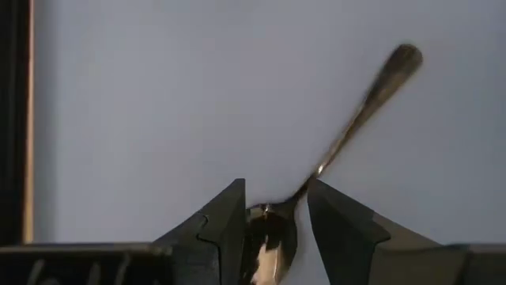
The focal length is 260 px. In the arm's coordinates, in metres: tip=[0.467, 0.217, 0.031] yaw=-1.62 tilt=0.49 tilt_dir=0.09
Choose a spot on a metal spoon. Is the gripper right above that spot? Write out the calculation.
Metal spoon: at (271, 228)
Where the gripper would land: (278, 188)
Error right in the picture ≈ -0.004 m
Error up in the picture ≈ -0.021 m
Picture right, in the arm's axes = (cos(yaw), sin(yaw)) = (cos(-1.62), sin(-1.62)) = (-0.049, -0.999)
Picture up, in the arm's axes = (-sin(yaw), cos(yaw)) = (0.999, -0.049)
Move = error right × picture right + error up × picture up = -0.004 × (-0.049, -0.999) + (-0.021) × (0.999, -0.049) = (-0.021, 0.005) m
Target = tip + move = (0.467, 0.217) + (-0.021, 0.005) = (0.446, 0.222) m
Length of the move = √((-0.021)² + 0.005²) = 0.022 m
Lined up (within 0.02 m)? 0.022 ≥ 0.02, so no
